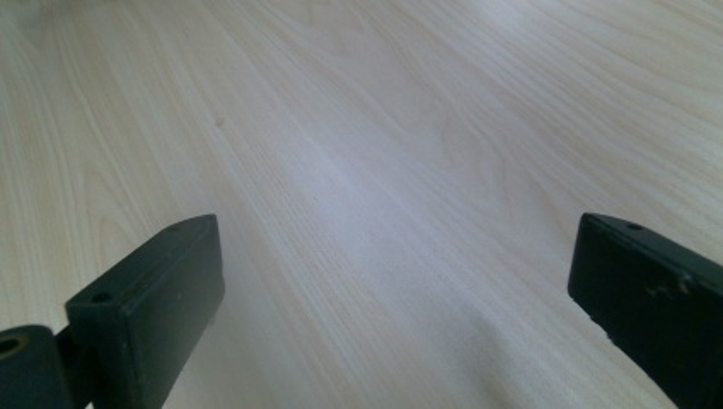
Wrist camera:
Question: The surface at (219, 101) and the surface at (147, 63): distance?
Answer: around 7.2 centimetres

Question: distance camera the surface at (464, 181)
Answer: around 18.3 centimetres

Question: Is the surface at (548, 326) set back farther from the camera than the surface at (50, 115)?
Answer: nope

